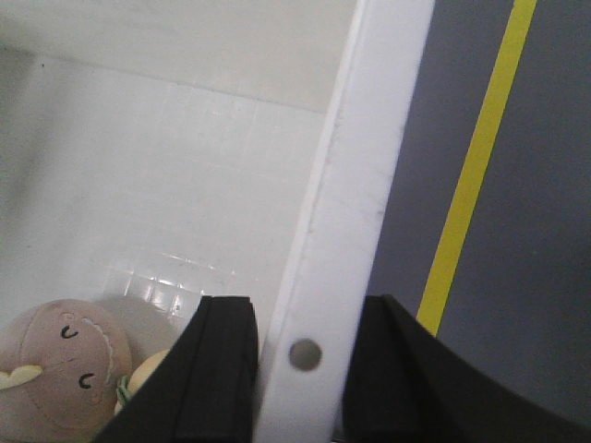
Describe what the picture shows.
Black gripper fingers are at the rim of a white bin that holds a round pink object with a face and something partly hidden beside it, with a dark surface marked by a yellow stripe outside the bin.

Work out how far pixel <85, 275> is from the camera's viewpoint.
approx. 0.335 m

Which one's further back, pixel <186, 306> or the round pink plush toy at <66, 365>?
pixel <186, 306>

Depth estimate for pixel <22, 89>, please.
approx. 0.364 m

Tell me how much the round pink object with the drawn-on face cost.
I can't tell its price from the photo.

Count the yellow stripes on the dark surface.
There is one yellow stripe on the dark surface.

